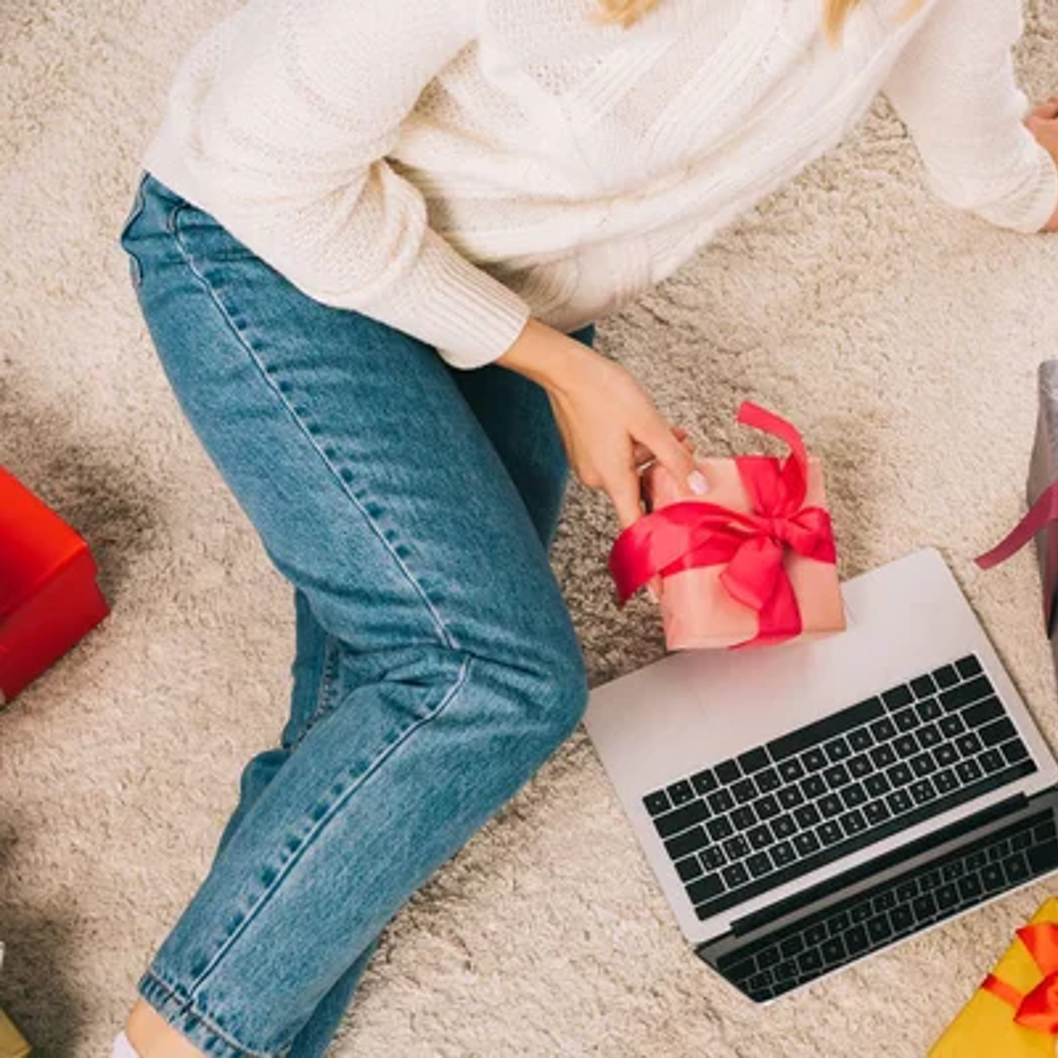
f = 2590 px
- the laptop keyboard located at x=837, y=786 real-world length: 0.27 metres
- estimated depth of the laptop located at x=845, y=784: 1.92 metres
